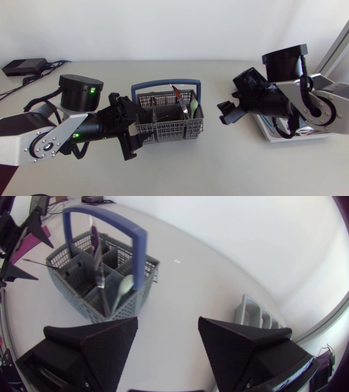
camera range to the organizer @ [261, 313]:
325 millimeters
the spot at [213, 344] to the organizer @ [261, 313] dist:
369 millimeters
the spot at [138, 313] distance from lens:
279 millimeters
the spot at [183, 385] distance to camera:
204 millimeters
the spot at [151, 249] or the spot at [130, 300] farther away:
the spot at [151, 249]
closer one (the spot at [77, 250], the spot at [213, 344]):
the spot at [213, 344]
